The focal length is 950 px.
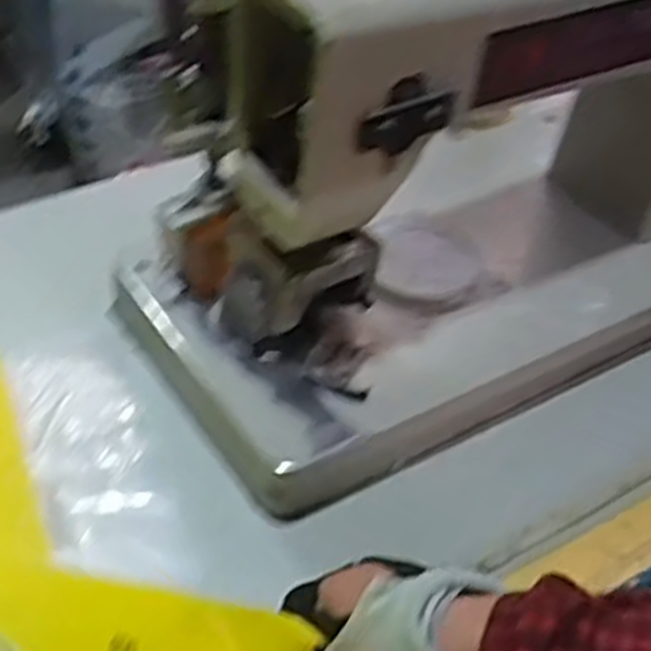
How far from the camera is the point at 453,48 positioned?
52.7cm

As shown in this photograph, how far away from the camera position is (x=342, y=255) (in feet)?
1.98

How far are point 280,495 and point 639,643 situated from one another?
24.2 cm

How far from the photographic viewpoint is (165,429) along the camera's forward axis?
64.0 cm

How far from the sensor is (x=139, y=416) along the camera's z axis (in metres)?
0.64

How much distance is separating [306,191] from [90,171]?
5.006 feet

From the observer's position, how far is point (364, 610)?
0.47 m

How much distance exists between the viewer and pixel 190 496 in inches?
23.54

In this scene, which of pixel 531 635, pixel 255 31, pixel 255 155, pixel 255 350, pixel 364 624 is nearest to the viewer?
pixel 531 635

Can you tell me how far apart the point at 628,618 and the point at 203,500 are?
0.893ft

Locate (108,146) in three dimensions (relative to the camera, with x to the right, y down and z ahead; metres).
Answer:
(-0.440, -0.360, 1.940)

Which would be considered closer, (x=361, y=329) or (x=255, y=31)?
(x=255, y=31)

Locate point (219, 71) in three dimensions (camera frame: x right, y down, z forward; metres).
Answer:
(-0.062, -0.147, 0.566)

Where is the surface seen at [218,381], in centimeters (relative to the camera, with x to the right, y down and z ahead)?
(-7.1, 3.8, 62.5)

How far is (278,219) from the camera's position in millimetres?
574

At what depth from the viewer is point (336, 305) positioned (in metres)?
0.65

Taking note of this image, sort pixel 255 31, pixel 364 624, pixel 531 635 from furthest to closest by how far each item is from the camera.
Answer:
1. pixel 255 31
2. pixel 364 624
3. pixel 531 635

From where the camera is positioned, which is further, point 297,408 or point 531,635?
point 297,408

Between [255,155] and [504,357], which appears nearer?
[255,155]

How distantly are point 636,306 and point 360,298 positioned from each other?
21.9 centimetres

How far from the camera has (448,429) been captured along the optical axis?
2.170ft

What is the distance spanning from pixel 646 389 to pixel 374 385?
22.7 centimetres

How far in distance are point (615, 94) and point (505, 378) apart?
21.4 cm
